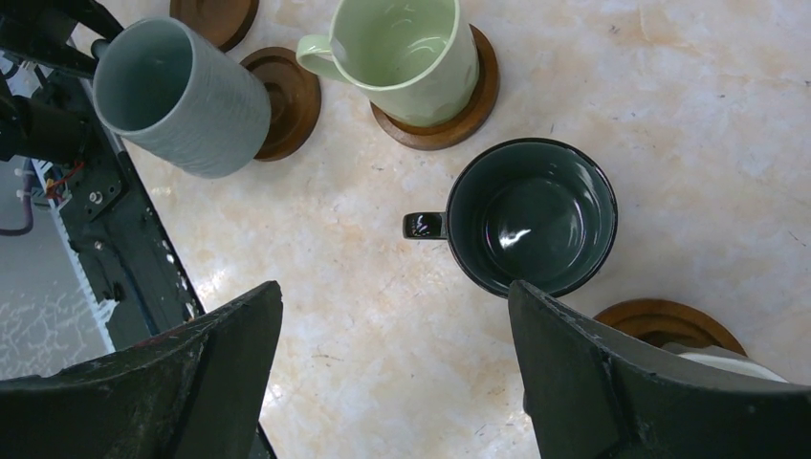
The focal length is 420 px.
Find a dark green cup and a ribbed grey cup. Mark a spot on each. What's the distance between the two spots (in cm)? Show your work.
Dark green cup: at (525, 224), depth ≈ 30.0 cm
Ribbed grey cup: at (181, 100), depth ≈ 27.5 cm
Difference across the image ≈ 25.1 cm
Depth difference = 30.0 − 27.5 = 2.5 cm
Straight-line distance = √(difference across the image² + depth difference²) = √(25.1² + 2.5²) = 25.2 cm
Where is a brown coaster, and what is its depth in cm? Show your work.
Location: (291, 83)
Edge pixels: (276, 47), (291, 152)
Apparent size = √((291 − 276)² + (152 − 47)²) = 106 px
Physical size ≈ 10.4 cm
Distance = focal length × physical size / apparent size = 420 × 10.4 / 106 = 41.2 cm
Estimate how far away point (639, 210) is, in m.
0.292
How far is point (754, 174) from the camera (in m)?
0.271
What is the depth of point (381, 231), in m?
0.356
